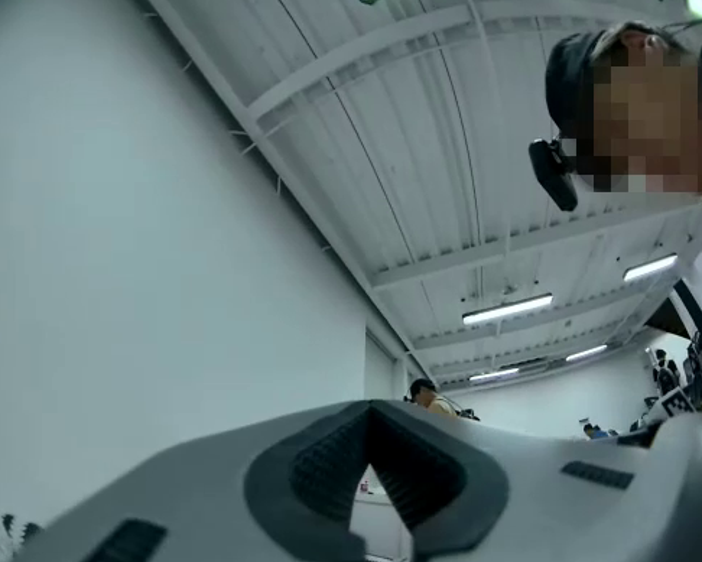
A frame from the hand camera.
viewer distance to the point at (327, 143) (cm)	137.0
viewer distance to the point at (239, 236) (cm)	109.9
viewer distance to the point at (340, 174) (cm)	153.3
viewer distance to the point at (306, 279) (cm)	154.6
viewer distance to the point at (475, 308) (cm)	260.3
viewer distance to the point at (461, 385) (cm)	343.7
